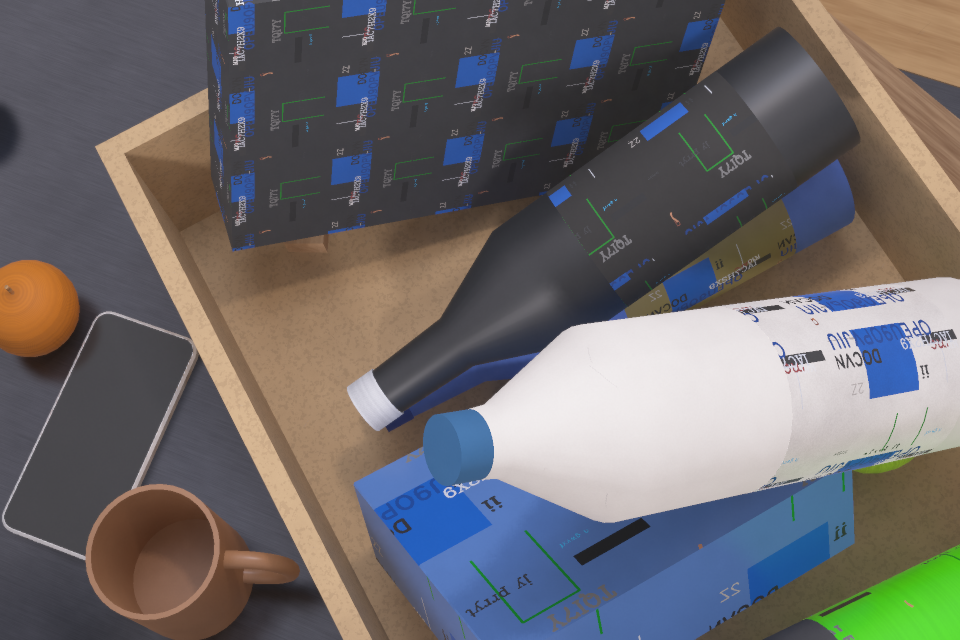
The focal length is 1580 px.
Depth reading at the bottle at pixel (628,219)?
(A) 0.444 m
(B) 0.812 m
(C) 0.243 m
(D) 0.133 m
(B)
Say the depth of the phone at pixel (100,430).
(A) 0.969 m
(B) 0.515 m
(C) 3.423 m
(D) 1.821 m
(A)
Which object, the point at (192,25) or the point at (481,379), has more distance to the camera?
(A) the point at (481,379)
(B) the point at (192,25)
(B)
